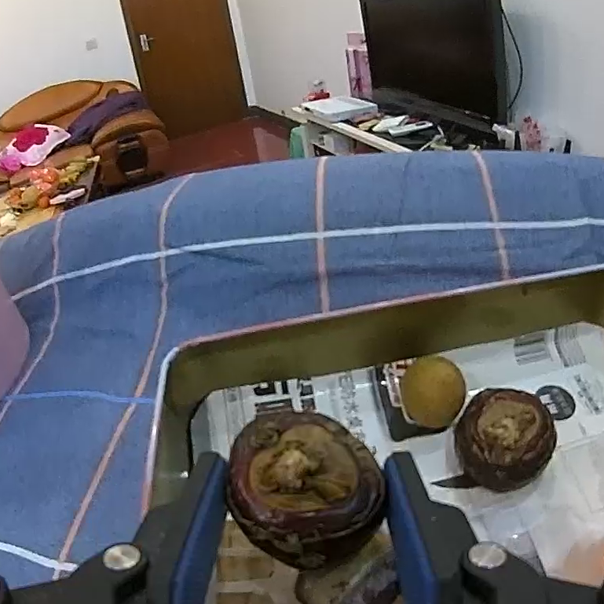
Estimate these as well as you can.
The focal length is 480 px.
Query: In a mirror-image copy of the picture, is the flat-screen television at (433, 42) farther right than the mangosteen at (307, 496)?
(a) no
(b) yes
Result: a
Query: With y measured upward from the image's bottom edge, is the y of the kiwi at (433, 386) greater than the y of the flat-screen television?
(a) yes
(b) no
Result: b
Query: Starting a slow downward pan at the top of the picture, which would a viewer see before the other: the kiwi or the flat-screen television?
(a) the kiwi
(b) the flat-screen television
Result: b
Query: Looking from the camera, on which side of the mangosteen would you find the flat-screen television, left or right?
(a) left
(b) right
Result: b
Query: Someone ordered these by distance from the lens, farthest first: the mangosteen, then the kiwi. Is that wrong or correct?
(a) correct
(b) wrong
Result: b
